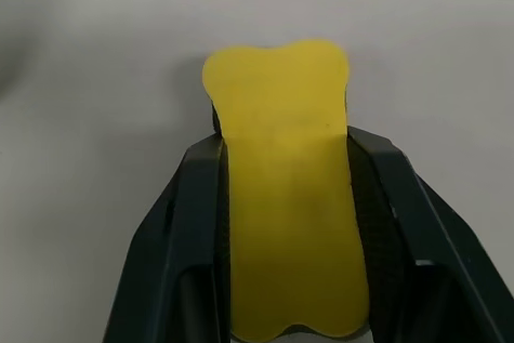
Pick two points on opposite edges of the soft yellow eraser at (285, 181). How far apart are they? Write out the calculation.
True size ≈ 6.1 cm
Endpoints: (273, 47), (298, 325)
Size in the image = √((298 - 273)² + (325 - 47)²) = 279 px
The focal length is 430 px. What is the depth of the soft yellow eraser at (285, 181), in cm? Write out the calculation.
Depth = focal length · true size / size in the image = 430 · 6.1 / 279 = 9.4 cm
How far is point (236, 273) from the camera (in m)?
0.079
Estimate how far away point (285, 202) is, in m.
0.085
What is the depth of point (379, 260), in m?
0.071
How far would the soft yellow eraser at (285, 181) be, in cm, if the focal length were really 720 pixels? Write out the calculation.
Depth = focal length · true size / size in the image = 720 · 6.1 / 279 = 15.7 cm
